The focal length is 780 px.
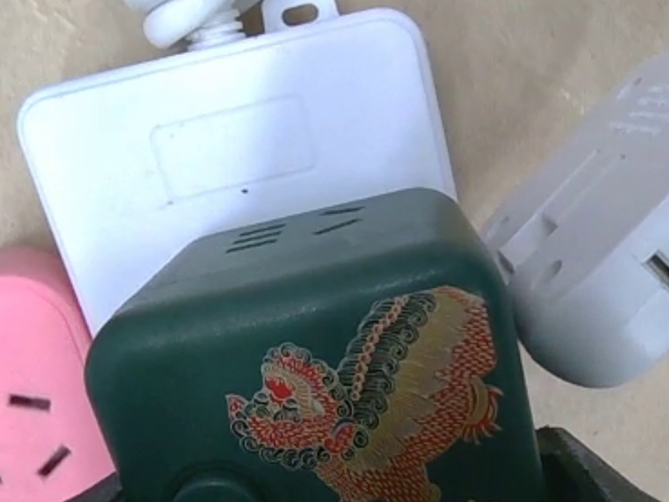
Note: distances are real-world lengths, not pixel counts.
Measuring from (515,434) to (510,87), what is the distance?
0.108m

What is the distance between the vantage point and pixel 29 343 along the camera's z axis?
15.9 cm

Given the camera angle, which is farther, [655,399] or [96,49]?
[655,399]

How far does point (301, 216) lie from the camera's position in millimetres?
149

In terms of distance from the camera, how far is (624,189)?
0.367 feet

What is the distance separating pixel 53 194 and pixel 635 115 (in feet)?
0.352

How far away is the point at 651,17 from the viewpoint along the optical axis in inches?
7.26

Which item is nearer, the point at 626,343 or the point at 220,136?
the point at 626,343

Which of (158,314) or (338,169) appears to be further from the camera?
(338,169)

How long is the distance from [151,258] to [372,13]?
6.3 centimetres

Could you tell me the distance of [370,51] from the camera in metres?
0.147

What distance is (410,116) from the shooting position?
0.150 metres

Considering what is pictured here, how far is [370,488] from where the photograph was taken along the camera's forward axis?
0.336 ft

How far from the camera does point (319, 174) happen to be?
0.152 m

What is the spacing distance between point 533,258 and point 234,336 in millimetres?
51

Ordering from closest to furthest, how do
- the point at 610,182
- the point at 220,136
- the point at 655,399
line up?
1. the point at 610,182
2. the point at 220,136
3. the point at 655,399

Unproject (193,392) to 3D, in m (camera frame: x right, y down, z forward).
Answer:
(-0.018, 0.018, 0.101)

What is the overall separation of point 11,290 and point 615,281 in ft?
0.374

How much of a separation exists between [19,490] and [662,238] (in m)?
0.137

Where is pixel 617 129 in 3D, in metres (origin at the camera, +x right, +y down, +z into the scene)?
(0.049, -0.021, 0.132)

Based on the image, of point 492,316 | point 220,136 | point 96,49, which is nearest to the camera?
point 492,316

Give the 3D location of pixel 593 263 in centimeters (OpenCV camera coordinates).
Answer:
(3.5, 0.2, 10.4)

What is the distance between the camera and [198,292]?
10.4 centimetres
